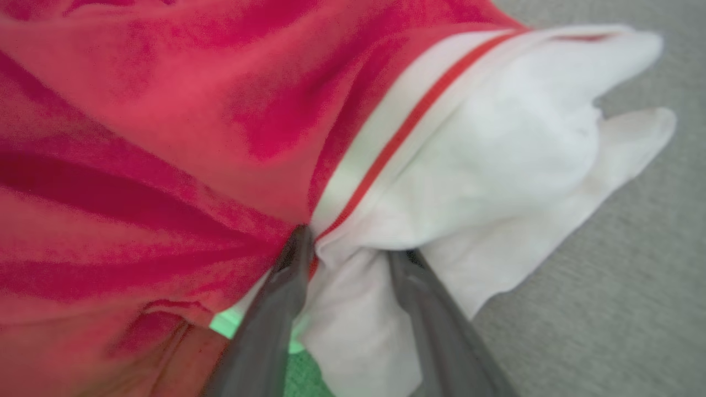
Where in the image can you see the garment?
(165, 110)

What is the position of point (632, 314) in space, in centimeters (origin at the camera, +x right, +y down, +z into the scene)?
(8.9, 4.0, 8.1)

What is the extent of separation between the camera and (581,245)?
0.088 meters

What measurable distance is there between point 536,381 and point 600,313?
30 millimetres

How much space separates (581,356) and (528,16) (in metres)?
0.134

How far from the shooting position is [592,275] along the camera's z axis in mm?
85

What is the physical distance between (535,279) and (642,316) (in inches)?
1.41

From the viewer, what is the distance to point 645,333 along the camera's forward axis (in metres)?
0.079

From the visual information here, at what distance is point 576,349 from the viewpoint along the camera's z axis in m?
0.080

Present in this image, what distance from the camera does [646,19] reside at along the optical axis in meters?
0.114

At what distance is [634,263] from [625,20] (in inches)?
4.30

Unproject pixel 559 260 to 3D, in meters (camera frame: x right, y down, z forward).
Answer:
(0.068, 0.023, 0.087)

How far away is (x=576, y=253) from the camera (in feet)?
0.286

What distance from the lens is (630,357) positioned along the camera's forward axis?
0.078m

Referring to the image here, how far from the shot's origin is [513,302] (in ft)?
0.277
